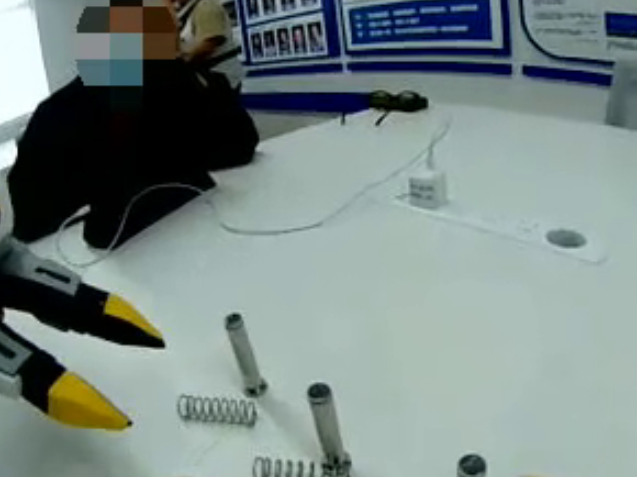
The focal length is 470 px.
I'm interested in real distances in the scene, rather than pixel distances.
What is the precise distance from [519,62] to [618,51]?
52.7 centimetres

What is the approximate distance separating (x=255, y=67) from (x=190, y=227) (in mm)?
3469

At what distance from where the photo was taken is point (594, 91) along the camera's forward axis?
1781 millimetres

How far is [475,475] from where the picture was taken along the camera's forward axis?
5.85 inches

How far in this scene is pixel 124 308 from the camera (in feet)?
0.872

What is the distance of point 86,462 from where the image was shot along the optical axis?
245 mm

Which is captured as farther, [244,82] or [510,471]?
[244,82]

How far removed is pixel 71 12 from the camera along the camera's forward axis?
12.369ft

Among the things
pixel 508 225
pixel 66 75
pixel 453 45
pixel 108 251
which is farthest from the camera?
pixel 66 75

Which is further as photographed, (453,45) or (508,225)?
(453,45)

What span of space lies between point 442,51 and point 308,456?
250.3 cm

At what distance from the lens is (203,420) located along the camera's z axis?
273mm

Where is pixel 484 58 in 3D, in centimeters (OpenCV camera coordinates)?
(84.2, -95.4, 217.2)

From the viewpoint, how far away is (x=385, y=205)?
1.806 ft

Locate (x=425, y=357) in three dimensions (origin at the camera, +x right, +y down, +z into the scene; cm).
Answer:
(7.1, 8.0, 29.8)

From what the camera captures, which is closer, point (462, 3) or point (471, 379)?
point (471, 379)

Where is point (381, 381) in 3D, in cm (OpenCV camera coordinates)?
(3.9, 9.1, 28.4)

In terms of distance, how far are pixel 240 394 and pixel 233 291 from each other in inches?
5.49

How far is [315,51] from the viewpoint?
311.6cm

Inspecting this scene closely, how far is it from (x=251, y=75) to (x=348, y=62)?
1.209 m

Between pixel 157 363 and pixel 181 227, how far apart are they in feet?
0.942

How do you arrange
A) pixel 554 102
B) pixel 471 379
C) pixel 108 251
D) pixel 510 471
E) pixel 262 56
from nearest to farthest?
pixel 510 471, pixel 471 379, pixel 108 251, pixel 554 102, pixel 262 56

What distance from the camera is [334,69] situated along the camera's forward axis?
3.051 m
